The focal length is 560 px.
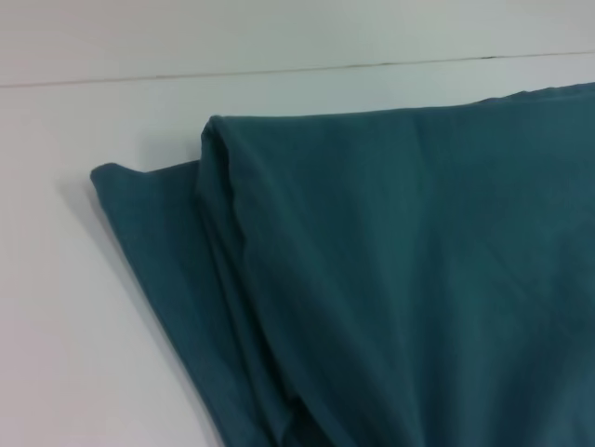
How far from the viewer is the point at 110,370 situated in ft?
0.73

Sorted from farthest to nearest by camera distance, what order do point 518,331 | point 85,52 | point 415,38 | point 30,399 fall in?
point 415,38
point 85,52
point 518,331
point 30,399

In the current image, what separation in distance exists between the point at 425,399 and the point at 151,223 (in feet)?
0.48

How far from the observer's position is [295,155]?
11.71 inches

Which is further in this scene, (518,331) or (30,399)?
(518,331)

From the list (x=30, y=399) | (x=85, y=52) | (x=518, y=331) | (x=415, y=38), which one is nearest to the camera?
(x=30, y=399)

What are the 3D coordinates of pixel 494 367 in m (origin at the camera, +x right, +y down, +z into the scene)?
(0.094, 0.065, 0.266)

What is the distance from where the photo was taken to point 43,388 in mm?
212

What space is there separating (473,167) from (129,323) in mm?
223

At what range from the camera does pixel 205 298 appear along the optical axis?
9.82 inches

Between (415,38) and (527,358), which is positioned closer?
(527,358)

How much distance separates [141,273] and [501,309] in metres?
0.18

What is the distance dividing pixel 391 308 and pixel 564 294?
11.1 cm

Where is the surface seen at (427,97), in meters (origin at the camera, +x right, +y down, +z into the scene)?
(0.100, -0.096, 0.419)

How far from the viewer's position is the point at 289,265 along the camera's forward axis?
0.804ft

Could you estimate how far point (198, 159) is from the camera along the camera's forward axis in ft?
1.02

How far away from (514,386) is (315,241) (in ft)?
0.37

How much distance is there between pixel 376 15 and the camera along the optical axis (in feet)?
1.59

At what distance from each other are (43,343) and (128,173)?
3.71 inches

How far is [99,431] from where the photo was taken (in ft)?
0.68

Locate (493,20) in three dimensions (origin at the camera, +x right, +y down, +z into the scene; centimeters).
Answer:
(19.1, -19.6, 54.3)

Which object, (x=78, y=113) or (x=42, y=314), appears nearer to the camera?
(x=42, y=314)

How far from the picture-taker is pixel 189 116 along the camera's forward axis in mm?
332
